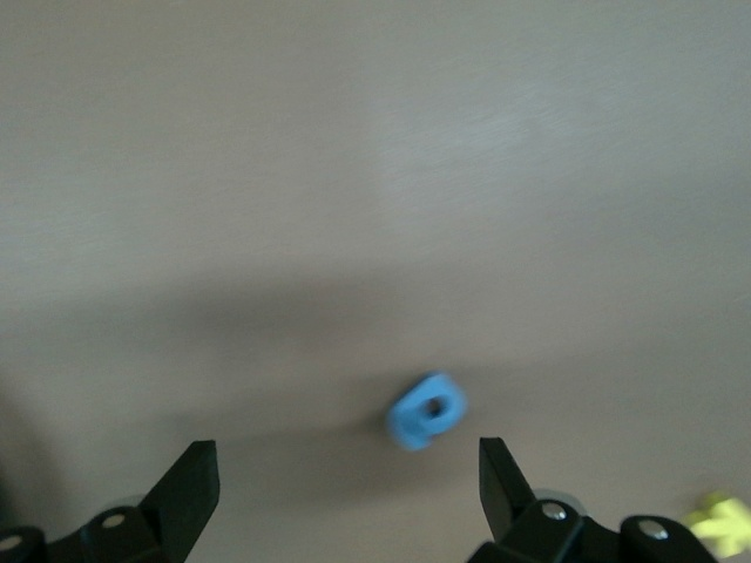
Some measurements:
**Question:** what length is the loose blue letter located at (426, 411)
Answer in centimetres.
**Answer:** 3.8 cm

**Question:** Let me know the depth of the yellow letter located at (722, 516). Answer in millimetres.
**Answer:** 211 mm

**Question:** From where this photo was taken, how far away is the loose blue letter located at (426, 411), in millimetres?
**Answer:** 205 mm

